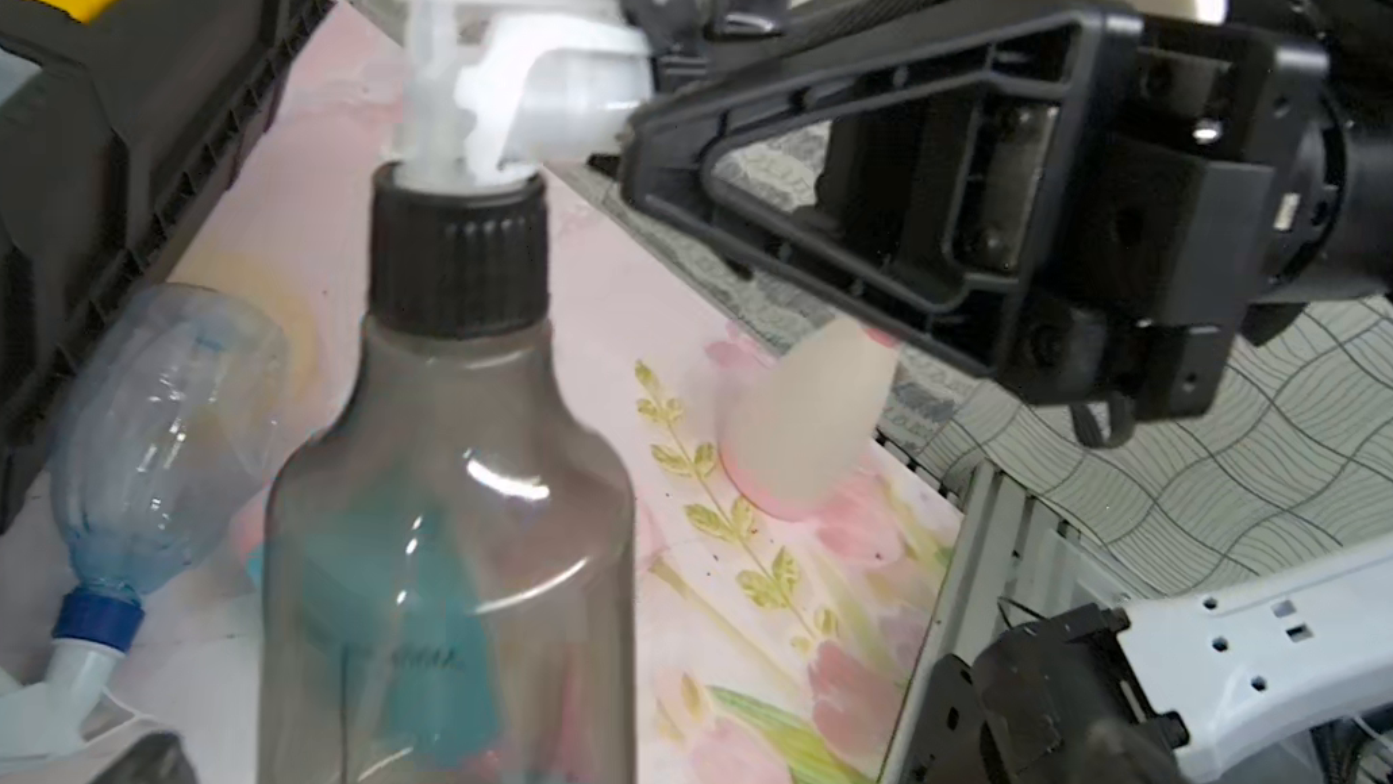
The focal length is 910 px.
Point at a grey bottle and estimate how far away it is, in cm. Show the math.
Position in the image: (449, 518)
Edge pixels: (265, 630), (631, 636)
Apparent size = √((631 − 265)² + (636 − 630)²) = 366 px
True size ≈ 6.3 cm
Depth = focal length × true size ÷ apparent size = 910 × 6.3 ÷ 366 = 15.7 cm
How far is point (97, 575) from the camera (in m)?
0.370
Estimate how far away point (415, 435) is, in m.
0.148
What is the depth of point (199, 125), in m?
0.454
